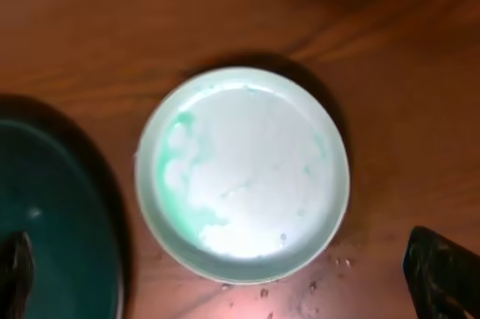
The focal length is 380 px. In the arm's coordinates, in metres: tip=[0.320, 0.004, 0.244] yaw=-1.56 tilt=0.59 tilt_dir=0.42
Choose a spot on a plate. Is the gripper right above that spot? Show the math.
Plate: pixel (243, 173)
Where the gripper would land: (283, 191)
Error right in the picture ≈ -0.036 m
Error up in the picture ≈ 0.014 m
Picture right, in the arm's axes = (cos(yaw), sin(yaw)) = (cos(-1.56), sin(-1.56)) = (0.011, -1.000)
Picture up, in the arm's axes = (-sin(yaw), cos(yaw)) = (1.000, 0.011)
Move = error right × picture right + error up × picture up = -0.036 × (0.011, -1.000) + 0.014 × (1.000, 0.011) = (0.014, 0.036) m
Goal = tip + move = (0.320, 0.004) + (0.014, 0.036) = (0.334, 0.040) m
Distance to move = √(0.014² + 0.036²) = 0.039 m
Lined up (within 0.02 m)? 0.039 ≥ 0.02, so no
